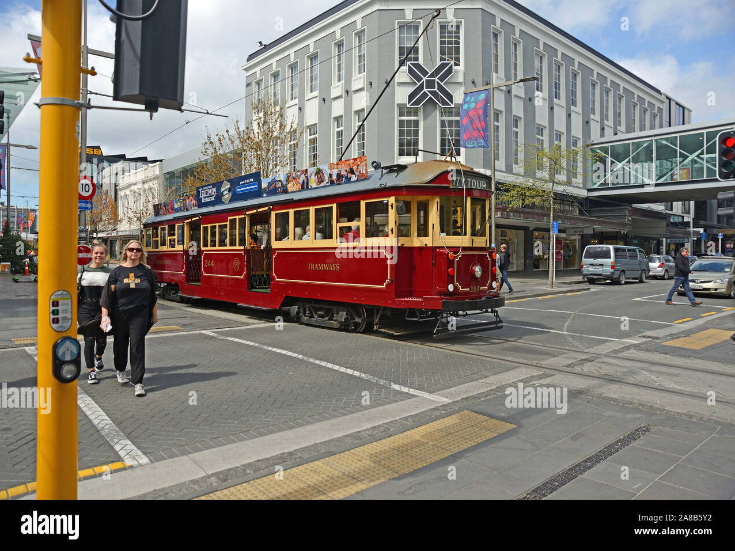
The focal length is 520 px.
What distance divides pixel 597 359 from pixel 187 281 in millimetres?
13242

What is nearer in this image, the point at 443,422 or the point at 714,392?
the point at 443,422

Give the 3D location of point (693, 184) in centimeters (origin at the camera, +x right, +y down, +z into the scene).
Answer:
(2255, -629, 3630)

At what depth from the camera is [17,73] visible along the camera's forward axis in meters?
16.1

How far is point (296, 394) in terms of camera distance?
263 inches

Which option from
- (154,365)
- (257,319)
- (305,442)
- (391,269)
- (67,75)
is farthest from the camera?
(257,319)

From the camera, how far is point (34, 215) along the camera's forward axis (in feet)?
148

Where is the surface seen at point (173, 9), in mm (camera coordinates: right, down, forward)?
(-1030, -1410, 2777)

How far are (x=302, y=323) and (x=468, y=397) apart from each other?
7.05 meters

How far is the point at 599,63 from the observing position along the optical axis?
39729mm

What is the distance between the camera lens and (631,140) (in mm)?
38576

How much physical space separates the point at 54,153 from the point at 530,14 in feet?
117

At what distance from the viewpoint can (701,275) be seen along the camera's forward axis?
20.6 meters

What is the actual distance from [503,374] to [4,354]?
27.6ft

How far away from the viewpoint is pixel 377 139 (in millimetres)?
28111

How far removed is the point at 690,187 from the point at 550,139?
10.9 metres

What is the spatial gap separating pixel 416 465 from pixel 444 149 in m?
25.4

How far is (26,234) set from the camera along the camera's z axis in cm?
5891

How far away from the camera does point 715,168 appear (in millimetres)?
35617

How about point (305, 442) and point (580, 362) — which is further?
point (580, 362)

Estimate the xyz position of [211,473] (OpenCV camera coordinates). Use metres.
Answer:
(-1.29, 1.63, 4.32)

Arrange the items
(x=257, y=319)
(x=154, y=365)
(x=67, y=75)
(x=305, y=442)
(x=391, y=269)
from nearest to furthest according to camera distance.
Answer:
(x=67, y=75), (x=305, y=442), (x=154, y=365), (x=391, y=269), (x=257, y=319)

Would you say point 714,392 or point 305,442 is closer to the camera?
point 305,442
